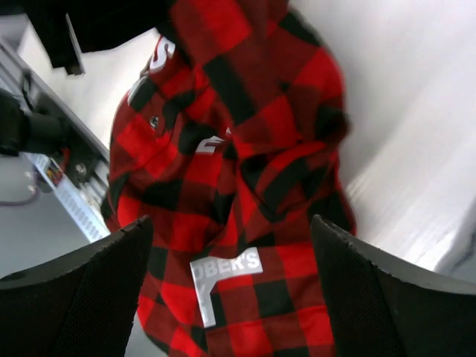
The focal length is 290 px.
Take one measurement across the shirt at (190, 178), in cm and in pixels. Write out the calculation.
Physical size ≈ 23.3 cm
Opposite edges: (108, 178), (338, 178)
Apparent size = 338 − 108 = 230 px
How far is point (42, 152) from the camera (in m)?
0.45
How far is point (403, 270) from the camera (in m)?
0.08
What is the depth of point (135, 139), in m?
0.31
